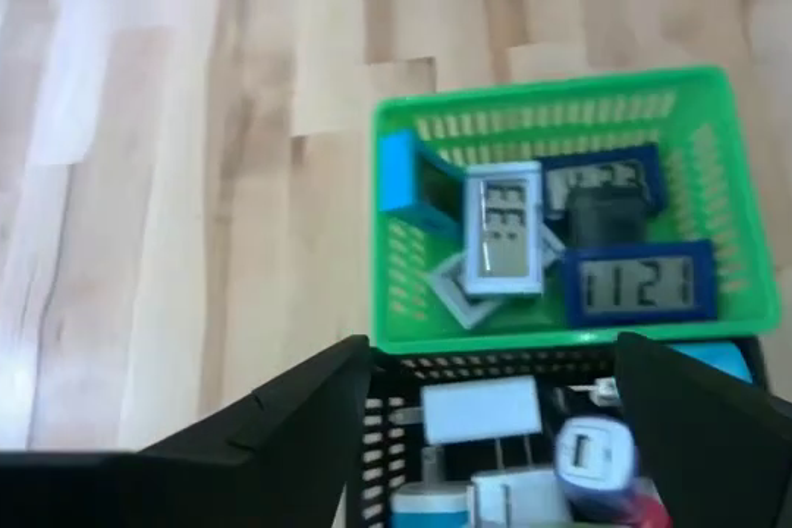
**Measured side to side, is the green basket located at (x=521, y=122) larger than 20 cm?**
no

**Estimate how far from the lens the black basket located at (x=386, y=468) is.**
The black basket located at (x=386, y=468) is at a depth of 19.9 cm.

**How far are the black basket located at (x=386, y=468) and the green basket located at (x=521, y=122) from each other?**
In the real scene, the black basket located at (x=386, y=468) and the green basket located at (x=521, y=122) are separated by 16.5 cm, point to point.

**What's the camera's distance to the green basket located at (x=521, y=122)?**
The estimated depth of the green basket located at (x=521, y=122) from the camera is 22.2 cm.

